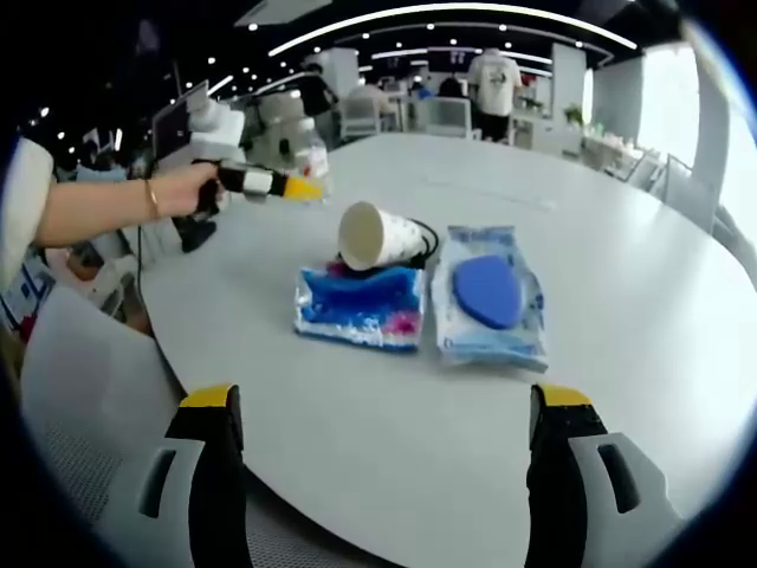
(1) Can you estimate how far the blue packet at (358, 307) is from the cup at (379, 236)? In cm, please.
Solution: Close to 7.4 centimeters.
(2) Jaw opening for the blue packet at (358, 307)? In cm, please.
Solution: Around 6.6 centimeters across.
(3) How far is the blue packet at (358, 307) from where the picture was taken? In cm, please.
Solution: 25.4 centimeters or so.
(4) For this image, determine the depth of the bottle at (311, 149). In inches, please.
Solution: It's roughly 15.8 inches from the lens.
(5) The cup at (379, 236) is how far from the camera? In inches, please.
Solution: 9.6 inches from the camera.
